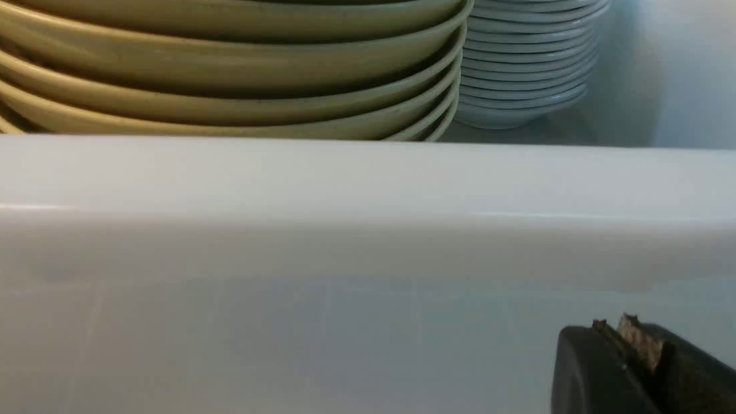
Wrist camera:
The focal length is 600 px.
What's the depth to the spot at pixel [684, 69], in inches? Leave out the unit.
12.6
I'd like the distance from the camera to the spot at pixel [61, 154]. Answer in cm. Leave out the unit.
12.3
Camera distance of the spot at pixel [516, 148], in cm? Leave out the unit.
12.9
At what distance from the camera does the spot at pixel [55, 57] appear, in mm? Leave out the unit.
178
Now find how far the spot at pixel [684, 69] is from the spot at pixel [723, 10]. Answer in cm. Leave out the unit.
3.5
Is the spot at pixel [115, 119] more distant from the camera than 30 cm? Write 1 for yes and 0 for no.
0
